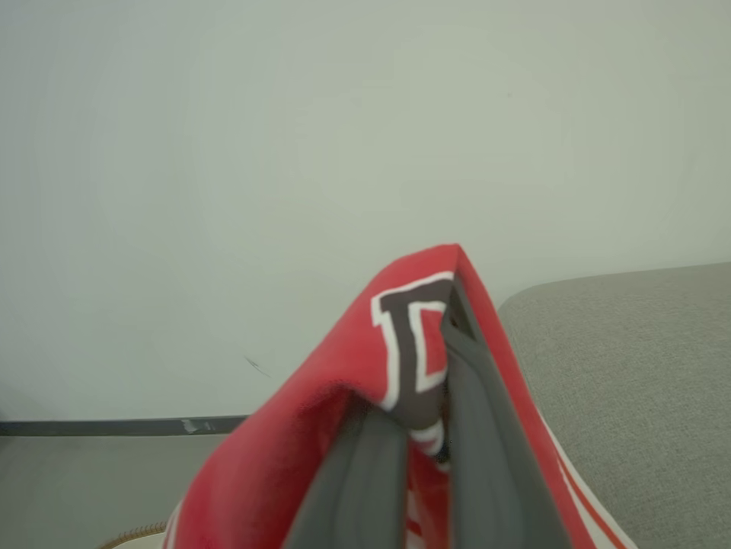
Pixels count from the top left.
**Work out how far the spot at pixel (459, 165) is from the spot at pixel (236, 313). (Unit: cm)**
The distance is about 46 cm.

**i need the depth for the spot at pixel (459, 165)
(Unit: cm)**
Roughly 51 cm from the viewpoint.

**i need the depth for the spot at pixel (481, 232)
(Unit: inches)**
Estimated at 22 in.

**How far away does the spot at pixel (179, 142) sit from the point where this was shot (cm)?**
Somewhere near 57 cm.

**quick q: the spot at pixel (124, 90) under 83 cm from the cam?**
yes

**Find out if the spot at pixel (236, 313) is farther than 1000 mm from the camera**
no

